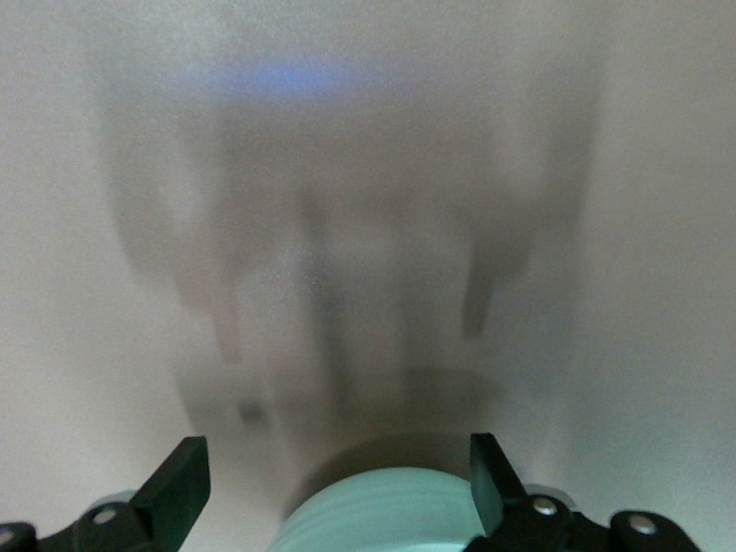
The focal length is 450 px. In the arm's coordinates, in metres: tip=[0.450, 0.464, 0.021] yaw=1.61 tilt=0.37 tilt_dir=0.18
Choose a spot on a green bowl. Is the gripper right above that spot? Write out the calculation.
Green bowl: pixel (391, 511)
Going straight down, the gripper lands at: (340, 393)
Gap right in the image ~ 0.017 m
Gap up in the image ~ -0.023 m
Image right, in the arm's axes = (cos(yaw), sin(yaw)) = (cos(1.61), sin(1.61)) = (-0.039, 0.999)
Image up, in the arm's axes = (-sin(yaw), cos(yaw)) = (-0.999, -0.039)
Move = gap right * image right + gap up * image up = 0.017 * (-0.039, 0.999) + (-0.023) * (-0.999, -0.039) = (0.022, 0.018) m
New position = tip + move = (0.450, 0.464) + (0.022, 0.018) = (0.472, 0.482) m
Distance to move = sqrt(0.022**2 + 0.018**2) = 0.028 m
Lined up (within 0.02 m)? 0.028 >= 0.02, so no
